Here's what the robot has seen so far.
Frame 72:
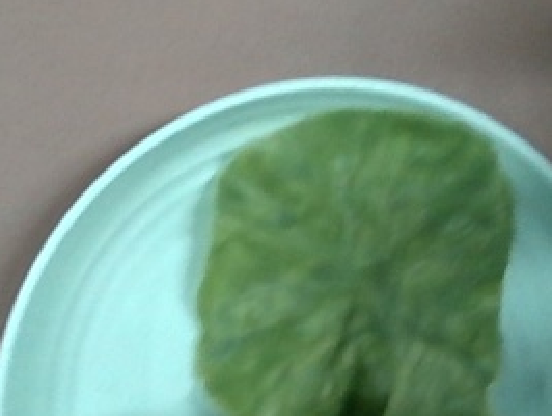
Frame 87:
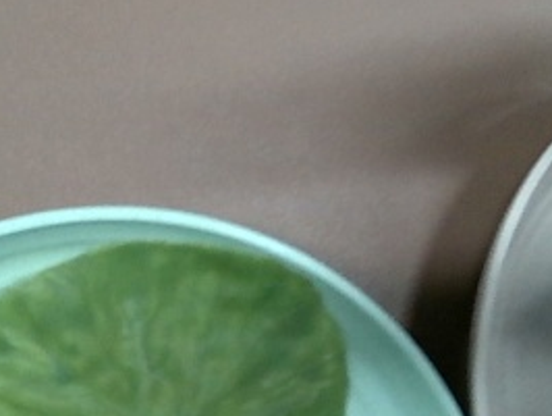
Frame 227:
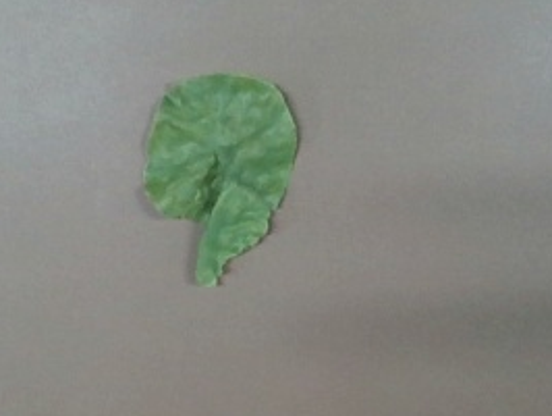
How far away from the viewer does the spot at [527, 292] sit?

59.0 cm

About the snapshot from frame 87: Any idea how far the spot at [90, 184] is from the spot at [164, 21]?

5.2 cm

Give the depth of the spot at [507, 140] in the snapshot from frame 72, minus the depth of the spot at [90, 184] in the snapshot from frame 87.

3.7 cm

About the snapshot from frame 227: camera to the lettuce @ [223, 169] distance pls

56.7 cm

